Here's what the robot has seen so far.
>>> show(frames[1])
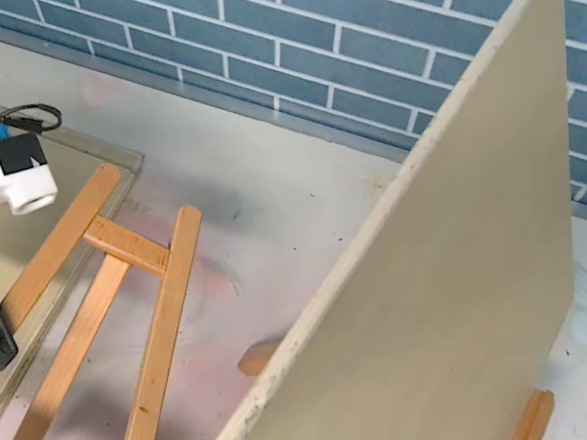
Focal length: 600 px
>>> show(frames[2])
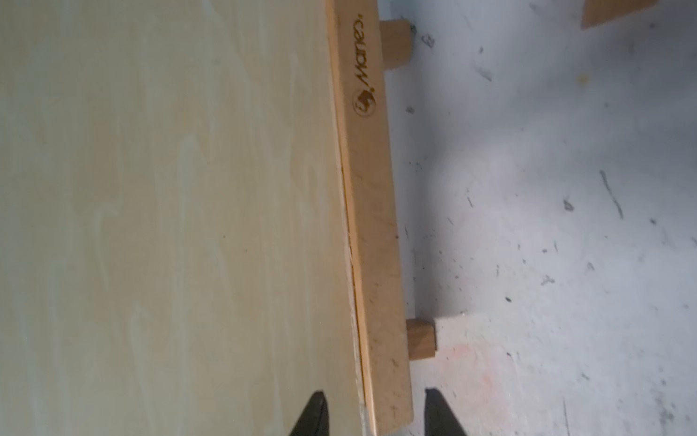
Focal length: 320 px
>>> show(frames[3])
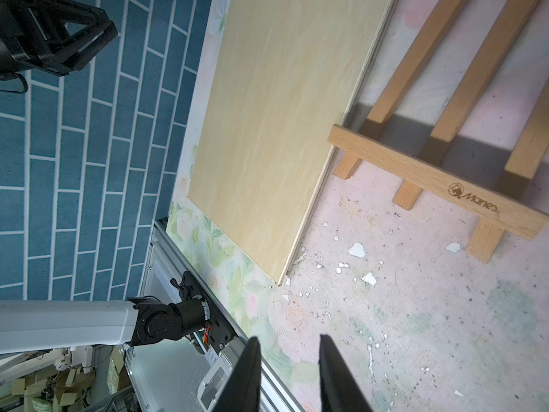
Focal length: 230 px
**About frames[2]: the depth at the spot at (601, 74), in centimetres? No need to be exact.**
11

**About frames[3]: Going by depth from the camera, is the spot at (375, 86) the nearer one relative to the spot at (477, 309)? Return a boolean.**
false

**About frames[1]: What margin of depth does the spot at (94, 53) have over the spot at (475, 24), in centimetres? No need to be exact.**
21

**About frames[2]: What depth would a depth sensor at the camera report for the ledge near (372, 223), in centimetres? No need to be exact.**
14

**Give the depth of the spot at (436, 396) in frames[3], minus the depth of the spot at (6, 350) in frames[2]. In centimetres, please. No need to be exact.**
13

